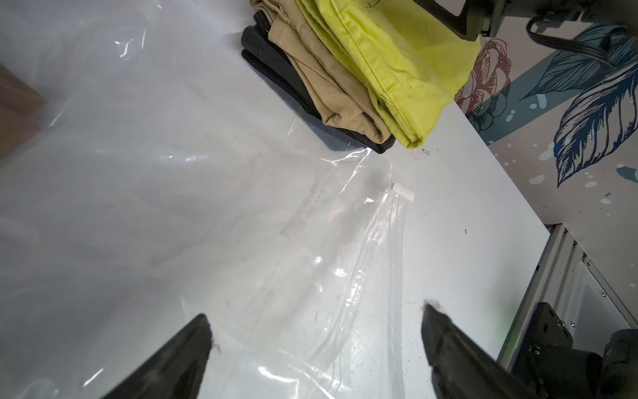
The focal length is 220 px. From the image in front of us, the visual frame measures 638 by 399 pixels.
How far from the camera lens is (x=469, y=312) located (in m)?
0.319

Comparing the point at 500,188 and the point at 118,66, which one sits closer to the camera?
the point at 118,66

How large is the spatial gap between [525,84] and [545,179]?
7.77 inches

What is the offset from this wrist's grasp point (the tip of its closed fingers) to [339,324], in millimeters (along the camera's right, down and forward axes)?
(24, 83, 151)

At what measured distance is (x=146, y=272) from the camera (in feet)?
0.652

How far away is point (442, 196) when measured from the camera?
379 millimetres

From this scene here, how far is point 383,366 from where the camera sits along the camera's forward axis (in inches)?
9.82

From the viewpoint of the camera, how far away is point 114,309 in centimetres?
18.3

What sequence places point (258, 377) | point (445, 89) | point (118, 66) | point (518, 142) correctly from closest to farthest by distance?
point (258, 377)
point (118, 66)
point (445, 89)
point (518, 142)

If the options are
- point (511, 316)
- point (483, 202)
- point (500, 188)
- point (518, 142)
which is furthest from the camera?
point (518, 142)

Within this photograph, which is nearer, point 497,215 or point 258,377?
point 258,377

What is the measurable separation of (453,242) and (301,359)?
0.910ft

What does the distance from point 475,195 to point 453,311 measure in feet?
0.686

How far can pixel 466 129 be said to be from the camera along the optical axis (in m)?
0.476

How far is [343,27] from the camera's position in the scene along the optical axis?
235 millimetres

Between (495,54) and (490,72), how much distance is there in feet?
0.105

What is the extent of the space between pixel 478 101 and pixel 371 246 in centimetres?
45.8

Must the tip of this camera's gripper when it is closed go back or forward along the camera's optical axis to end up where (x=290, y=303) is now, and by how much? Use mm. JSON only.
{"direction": "forward", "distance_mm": 140}

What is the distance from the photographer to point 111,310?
0.598ft

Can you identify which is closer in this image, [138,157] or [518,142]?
[138,157]

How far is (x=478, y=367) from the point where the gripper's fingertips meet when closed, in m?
0.056

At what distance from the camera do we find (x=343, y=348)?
24.0 centimetres

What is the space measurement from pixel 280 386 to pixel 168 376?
181mm

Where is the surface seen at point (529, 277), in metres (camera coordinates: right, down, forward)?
(0.374, 0.137, 0.393)

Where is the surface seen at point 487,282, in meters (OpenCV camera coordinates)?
(0.269, 0.129, 0.353)

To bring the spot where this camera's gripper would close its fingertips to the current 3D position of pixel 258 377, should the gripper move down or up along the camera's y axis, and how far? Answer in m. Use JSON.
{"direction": "down", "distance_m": 0.105}

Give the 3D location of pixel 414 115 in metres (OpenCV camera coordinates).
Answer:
(0.112, -0.085, 0.257)
